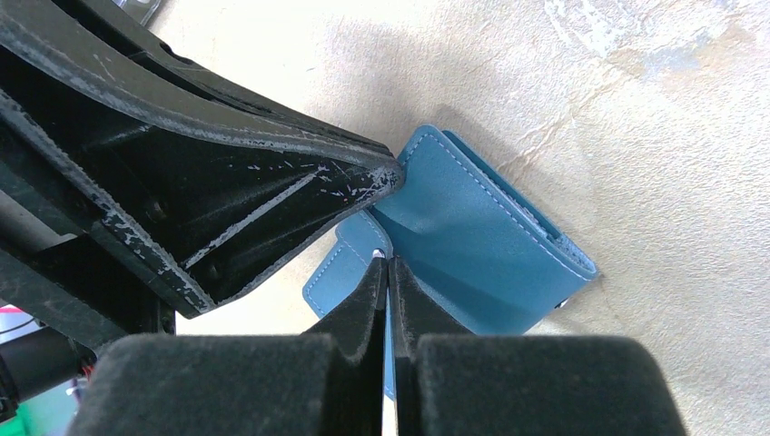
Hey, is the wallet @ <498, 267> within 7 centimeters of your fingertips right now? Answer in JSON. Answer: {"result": true}
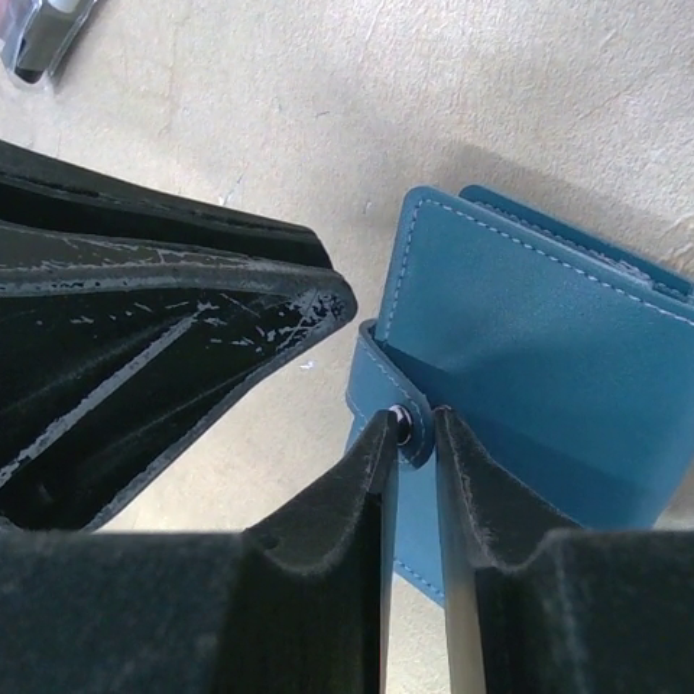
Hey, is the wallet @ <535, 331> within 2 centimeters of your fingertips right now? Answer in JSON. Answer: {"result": false}
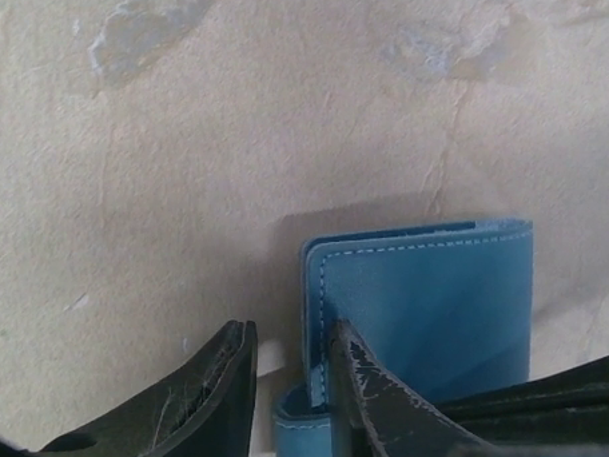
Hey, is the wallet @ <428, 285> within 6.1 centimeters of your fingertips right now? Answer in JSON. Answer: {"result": true}
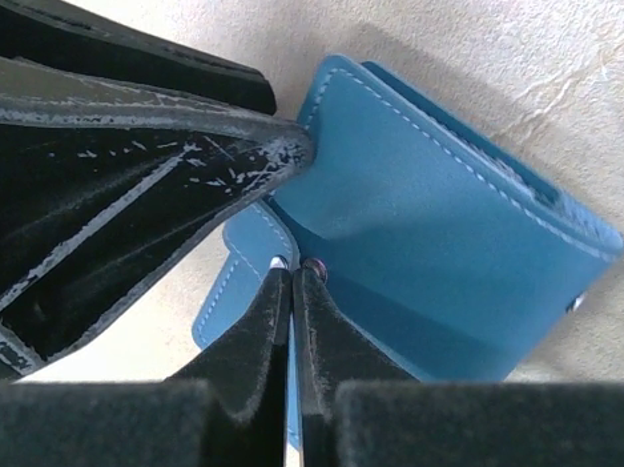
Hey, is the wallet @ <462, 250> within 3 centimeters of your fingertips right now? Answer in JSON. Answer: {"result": false}
